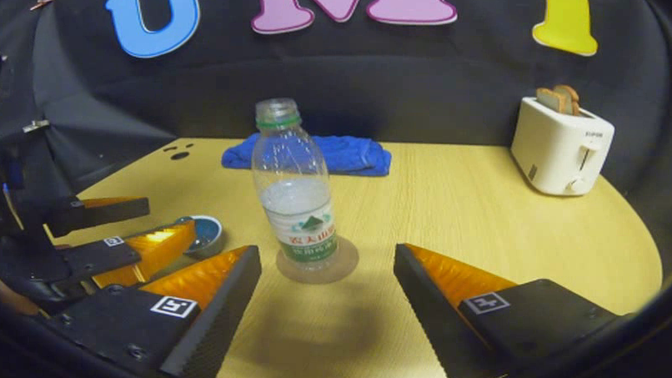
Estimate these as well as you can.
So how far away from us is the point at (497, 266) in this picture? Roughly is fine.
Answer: 24 centimeters.
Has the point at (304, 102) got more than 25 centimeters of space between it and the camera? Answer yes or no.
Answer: Yes.
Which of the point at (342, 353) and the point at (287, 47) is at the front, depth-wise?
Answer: The point at (342, 353).
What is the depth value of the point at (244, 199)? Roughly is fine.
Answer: 42 centimeters.
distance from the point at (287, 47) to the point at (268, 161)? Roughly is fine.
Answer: 40 centimeters.
